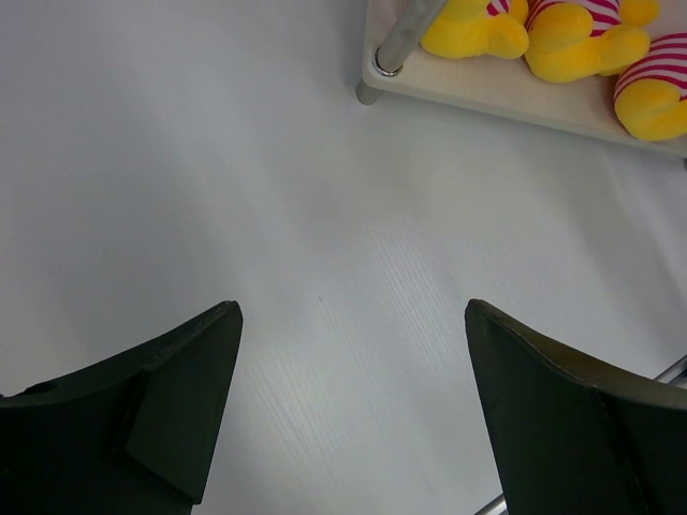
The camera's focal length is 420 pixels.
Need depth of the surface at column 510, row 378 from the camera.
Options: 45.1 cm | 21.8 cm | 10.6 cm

10.6 cm

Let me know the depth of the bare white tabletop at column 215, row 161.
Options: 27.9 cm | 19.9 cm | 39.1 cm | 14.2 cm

39.1 cm

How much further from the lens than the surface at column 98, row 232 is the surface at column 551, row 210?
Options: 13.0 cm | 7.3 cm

13.0 cm

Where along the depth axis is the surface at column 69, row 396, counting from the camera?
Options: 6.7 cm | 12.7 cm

6.7 cm

